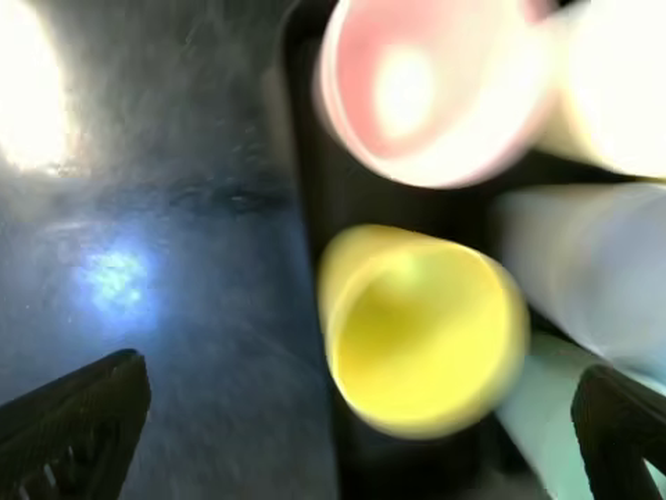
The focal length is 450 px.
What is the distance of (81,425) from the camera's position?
3.27 inches

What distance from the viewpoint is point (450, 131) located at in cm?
18.0

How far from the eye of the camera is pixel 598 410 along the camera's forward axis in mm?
81

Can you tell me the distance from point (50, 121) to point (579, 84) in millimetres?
230

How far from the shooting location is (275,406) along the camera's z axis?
268 mm

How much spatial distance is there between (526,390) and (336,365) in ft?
0.429

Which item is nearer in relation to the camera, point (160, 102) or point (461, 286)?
point (461, 286)

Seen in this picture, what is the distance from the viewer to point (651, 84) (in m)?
0.187

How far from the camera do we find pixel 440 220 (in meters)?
0.267

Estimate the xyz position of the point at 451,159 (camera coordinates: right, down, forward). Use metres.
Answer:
(0.046, -0.035, 0.175)

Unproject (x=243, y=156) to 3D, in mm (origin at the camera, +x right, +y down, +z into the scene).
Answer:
(-46, -49, 234)

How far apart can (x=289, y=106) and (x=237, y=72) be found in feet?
0.098

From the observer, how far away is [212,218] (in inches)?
9.34

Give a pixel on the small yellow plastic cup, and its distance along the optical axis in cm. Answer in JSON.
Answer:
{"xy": [419, 331], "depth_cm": 20.5}

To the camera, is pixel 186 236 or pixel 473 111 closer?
pixel 473 111

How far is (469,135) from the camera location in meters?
0.176

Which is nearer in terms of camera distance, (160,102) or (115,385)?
(115,385)
